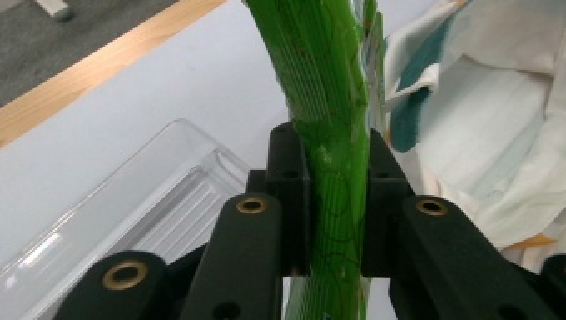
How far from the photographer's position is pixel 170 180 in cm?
33.7

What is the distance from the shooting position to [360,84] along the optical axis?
0.270 feet

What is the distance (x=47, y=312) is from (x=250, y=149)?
210mm

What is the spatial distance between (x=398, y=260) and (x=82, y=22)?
1.530 metres

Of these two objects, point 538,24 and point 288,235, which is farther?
point 538,24

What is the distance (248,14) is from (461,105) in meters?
0.269

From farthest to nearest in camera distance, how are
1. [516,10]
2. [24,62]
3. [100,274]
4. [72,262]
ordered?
[24,62] > [516,10] > [72,262] > [100,274]

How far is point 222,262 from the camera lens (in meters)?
0.061

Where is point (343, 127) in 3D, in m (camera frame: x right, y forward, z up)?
(0.014, 0.084, 0.008)

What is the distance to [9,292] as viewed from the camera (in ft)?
0.954

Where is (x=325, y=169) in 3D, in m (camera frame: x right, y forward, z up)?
(0.010, 0.087, -0.002)

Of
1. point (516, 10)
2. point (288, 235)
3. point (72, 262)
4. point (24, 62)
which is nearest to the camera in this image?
point (288, 235)

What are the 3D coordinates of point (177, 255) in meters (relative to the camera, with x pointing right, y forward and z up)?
(-0.088, 0.304, -0.080)

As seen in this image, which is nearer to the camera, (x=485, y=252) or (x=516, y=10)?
(x=485, y=252)

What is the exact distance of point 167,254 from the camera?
11.99 inches

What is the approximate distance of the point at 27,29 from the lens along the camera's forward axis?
1293 mm

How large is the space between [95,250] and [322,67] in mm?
296

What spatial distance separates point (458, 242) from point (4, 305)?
1.135 ft

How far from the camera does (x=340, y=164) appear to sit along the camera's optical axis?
85 millimetres

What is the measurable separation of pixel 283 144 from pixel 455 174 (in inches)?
11.68

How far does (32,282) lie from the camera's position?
294 mm

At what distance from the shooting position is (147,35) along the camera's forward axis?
0.437 metres

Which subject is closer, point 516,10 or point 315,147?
point 315,147
